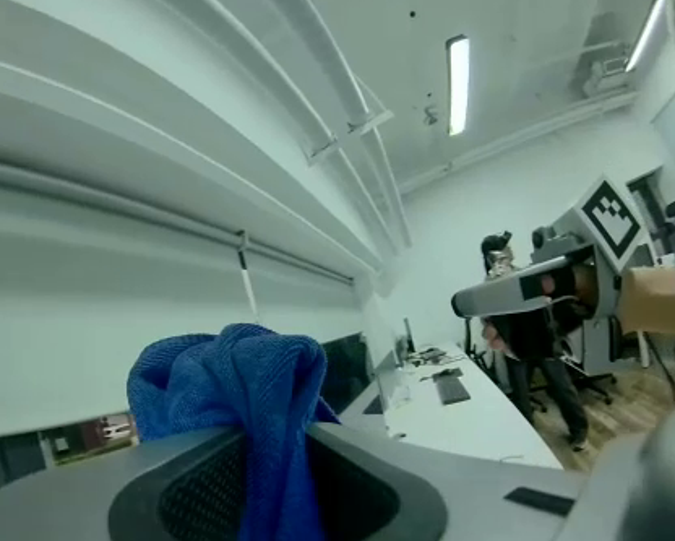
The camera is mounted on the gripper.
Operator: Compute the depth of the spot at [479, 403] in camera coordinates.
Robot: Approximately 40.2 inches
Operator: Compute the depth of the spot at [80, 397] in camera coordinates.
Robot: Approximately 11.0 inches
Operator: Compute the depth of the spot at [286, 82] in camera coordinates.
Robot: Approximately 28.9 inches
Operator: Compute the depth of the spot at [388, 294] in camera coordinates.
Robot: Approximately 135.8 inches
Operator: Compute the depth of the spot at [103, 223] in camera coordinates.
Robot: Approximately 19.0 inches
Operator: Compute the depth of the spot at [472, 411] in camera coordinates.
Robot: Approximately 37.8 inches
